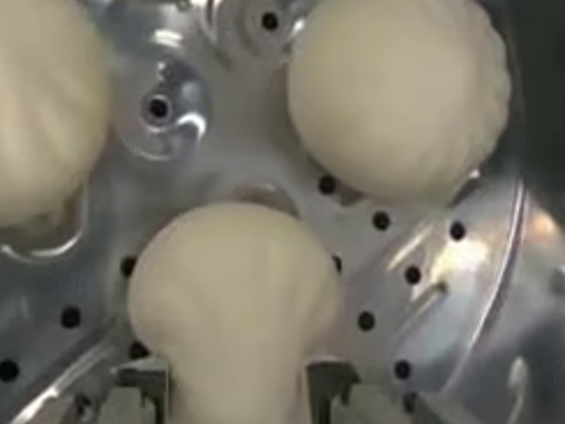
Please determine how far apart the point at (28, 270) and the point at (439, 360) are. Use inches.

Around 5.6 in.

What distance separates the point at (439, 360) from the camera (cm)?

Close to 27.2 cm.

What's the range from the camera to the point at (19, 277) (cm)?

It's about 22.8 cm away.

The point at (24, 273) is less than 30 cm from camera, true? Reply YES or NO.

YES

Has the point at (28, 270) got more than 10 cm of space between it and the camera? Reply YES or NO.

YES

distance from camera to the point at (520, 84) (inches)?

Maybe 10.9 in.

